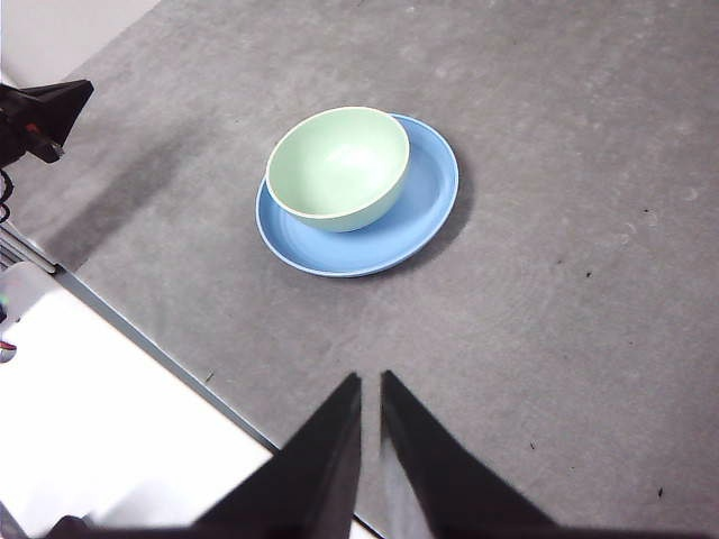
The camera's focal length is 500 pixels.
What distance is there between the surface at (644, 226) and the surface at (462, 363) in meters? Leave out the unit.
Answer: 0.194
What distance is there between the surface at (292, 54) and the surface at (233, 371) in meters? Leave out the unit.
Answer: 0.429
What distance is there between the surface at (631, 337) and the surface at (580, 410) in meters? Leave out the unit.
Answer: 0.071
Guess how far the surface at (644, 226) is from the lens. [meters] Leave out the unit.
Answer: 0.427
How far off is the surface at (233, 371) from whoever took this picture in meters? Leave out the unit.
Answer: 0.437
